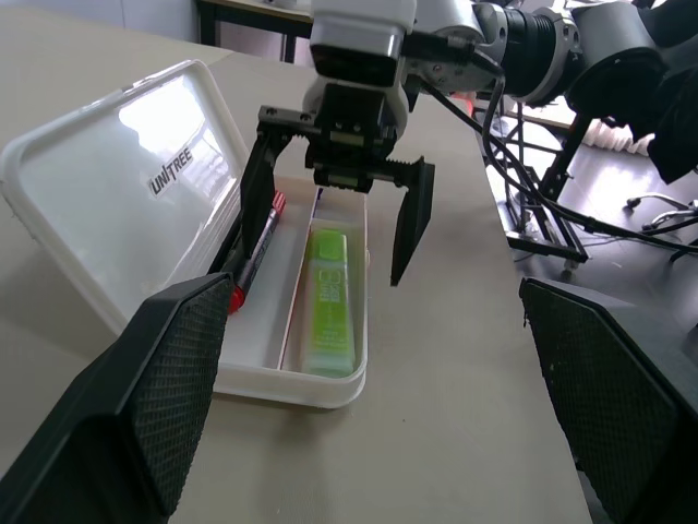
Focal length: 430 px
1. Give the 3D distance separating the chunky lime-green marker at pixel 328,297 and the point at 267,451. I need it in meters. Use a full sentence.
The point at 267,451 lies at a distance from the chunky lime-green marker at pixel 328,297 of about 0.088 meters.
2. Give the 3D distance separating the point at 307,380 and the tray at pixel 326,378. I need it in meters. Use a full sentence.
The tray at pixel 326,378 lies at a distance from the point at 307,380 of about 0.008 meters.
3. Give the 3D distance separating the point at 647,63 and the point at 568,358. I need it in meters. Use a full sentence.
The point at 568,358 lies at a distance from the point at 647,63 of about 0.320 meters.
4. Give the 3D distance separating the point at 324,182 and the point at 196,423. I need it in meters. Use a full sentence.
The point at 196,423 lies at a distance from the point at 324,182 of about 0.194 meters.
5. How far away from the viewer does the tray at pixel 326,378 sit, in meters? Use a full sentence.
Along the camera's viewing axis, the tray at pixel 326,378 is 0.178 meters out.
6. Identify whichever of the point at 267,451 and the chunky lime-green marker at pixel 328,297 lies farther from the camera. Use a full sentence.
When the point at 267,451 and the chunky lime-green marker at pixel 328,297 are compared by camera distance, the farther is the chunky lime-green marker at pixel 328,297.
